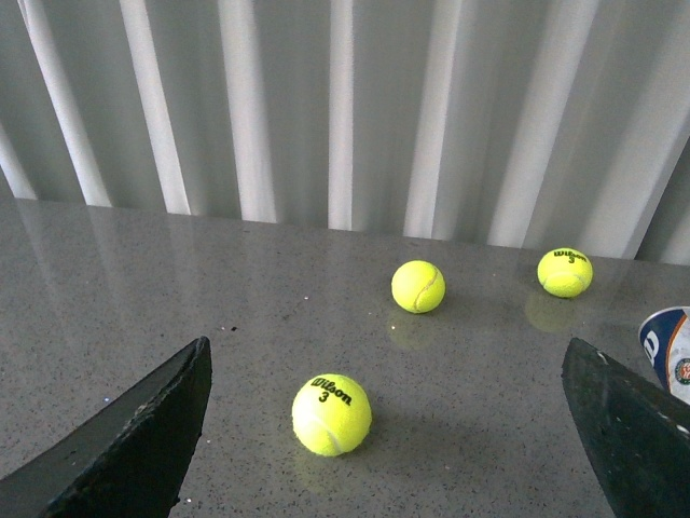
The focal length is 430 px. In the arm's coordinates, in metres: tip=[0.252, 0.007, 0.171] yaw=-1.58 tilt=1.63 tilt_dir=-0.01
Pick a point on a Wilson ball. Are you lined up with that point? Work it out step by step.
Wilson ball: pixel (331, 412)
Where the gripper would land if lowered vertically: below the picture
Gap right in the picture ≈ -0.015 m
Gap up in the picture ≈ 0.175 m
Picture right, in the arm's axes = (cos(yaw), sin(yaw)) = (cos(-1.58), sin(-1.58)) = (-0.009, -1.000)
Picture up, in the arm's axes = (-sin(yaw), cos(yaw)) = (1.000, -0.009)
Move = gap right * picture right + gap up * picture up = -0.015 * (-0.009, -1.000) + 0.175 * (1.000, -0.009) = (0.175, 0.013) m
Goal = tip + move = (0.252, 0.007) + (0.175, 0.013) = (0.427, 0.020) m
Length of the move = sqrt(0.175^2 + 0.013^2) = 0.175 m
Lined up (within 0.02 m)? 0.175 >= 0.02, so no
